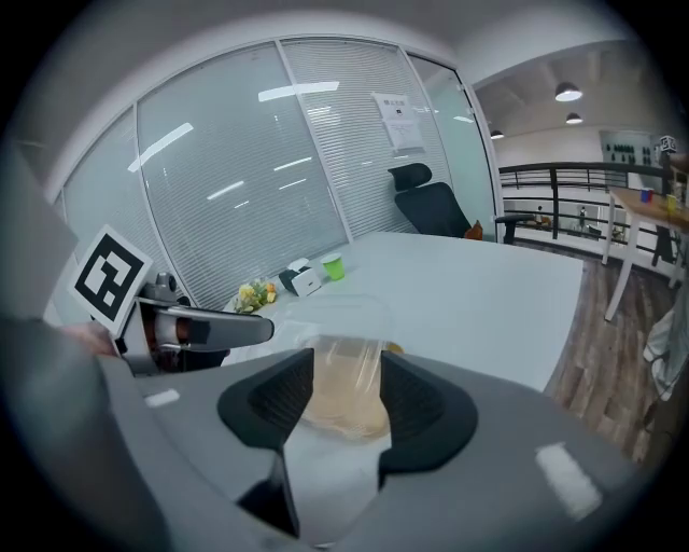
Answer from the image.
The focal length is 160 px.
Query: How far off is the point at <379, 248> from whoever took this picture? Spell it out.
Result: twenty-eight inches
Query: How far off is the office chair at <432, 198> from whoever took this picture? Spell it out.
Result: thirty-six inches
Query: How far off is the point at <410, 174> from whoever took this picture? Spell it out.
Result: thirty-six inches
